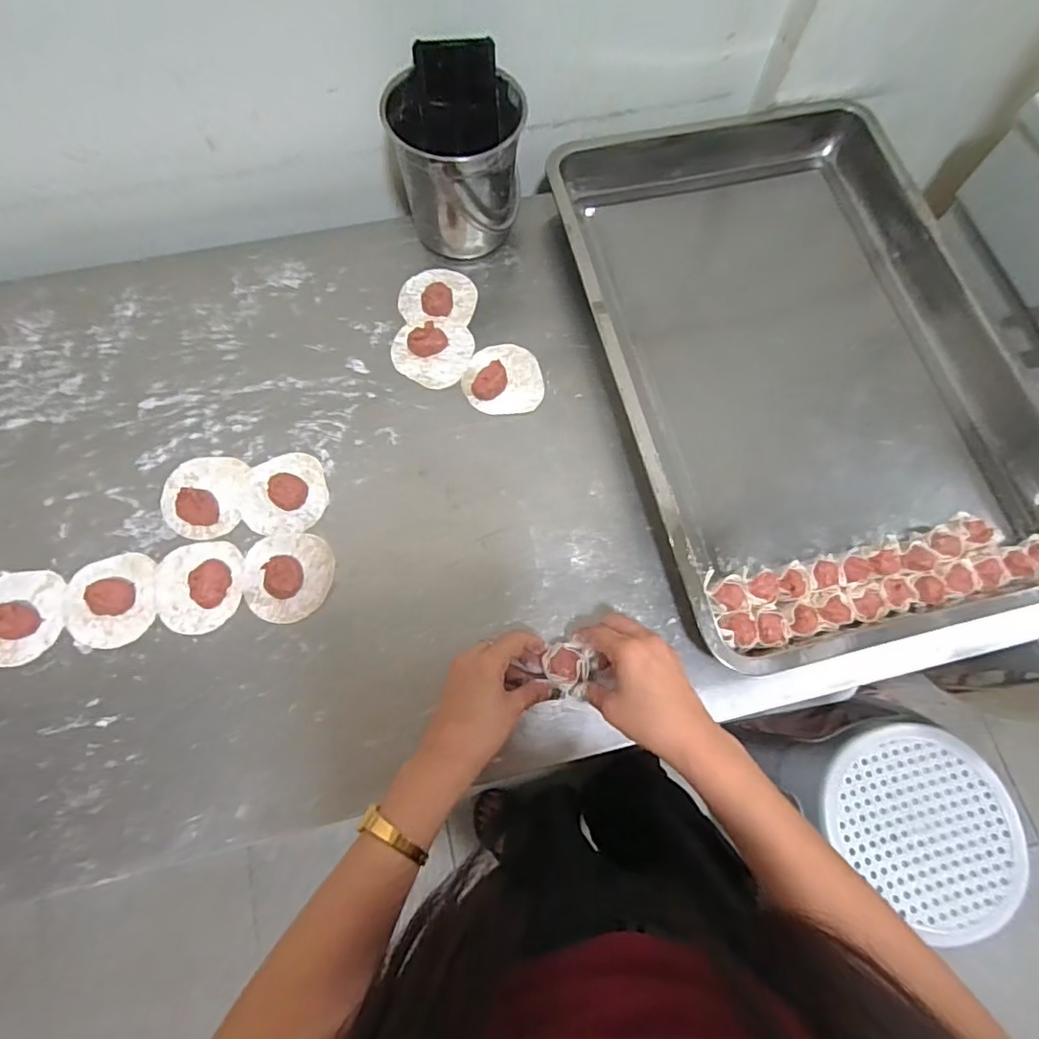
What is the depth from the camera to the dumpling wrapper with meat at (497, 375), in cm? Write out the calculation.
Edge pixels: (460, 383), (545, 383)
True size across the line of sight ≈ 8.7 cm
Size in the image = 545 − 460 = 85 px
Focal length ≈ 570 px
Depth = focal length × true size ÷ size in the image = 570 × 8.7 ÷ 85 = 58.3 cm
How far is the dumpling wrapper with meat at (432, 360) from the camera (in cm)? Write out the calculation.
Edge pixels: (390, 350), (475, 350)
True size across the line of sight ≈ 8.7 cm
Size in the image = 475 − 390 = 85 px
Depth = focal length × true size ÷ size in the image = 570 × 8.7 ÷ 85 = 58.3 cm
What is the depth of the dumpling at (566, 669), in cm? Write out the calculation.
Edge pixels: (566, 641), (566, 696)
True size across the line of sight ≈ 4.6 cm
Size in the image = 696 − 641 = 55 px
Depth = focal length × true size ÷ size in the image = 570 × 4.6 ÷ 55 = 47.7 cm
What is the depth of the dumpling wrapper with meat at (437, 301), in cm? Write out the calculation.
Edge pixels: (397, 297), (478, 297)
True size across the line of sight ≈ 8.7 cm
Size in the image = 478 − 397 = 81 px
Depth = focal length × true size ÷ size in the image = 570 × 8.7 ÷ 81 = 61.2 cm
